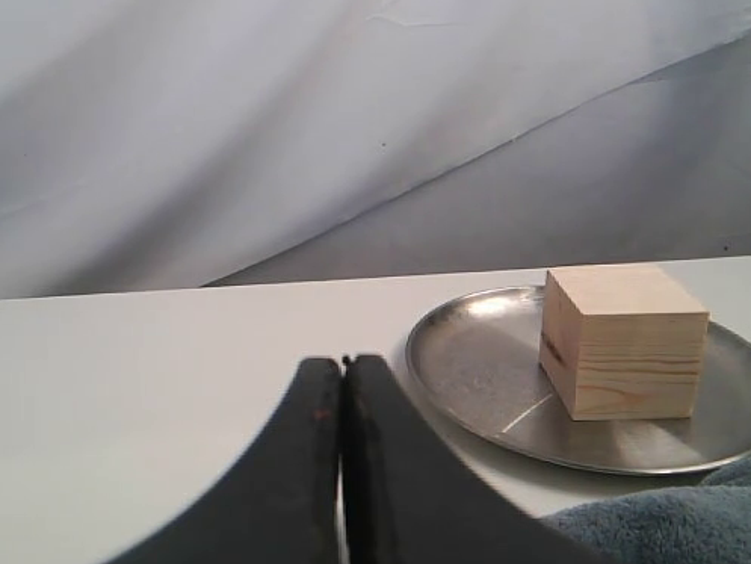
the cube_width: 8.8 centimetres
nearest to cam (the plate|the cube): the cube
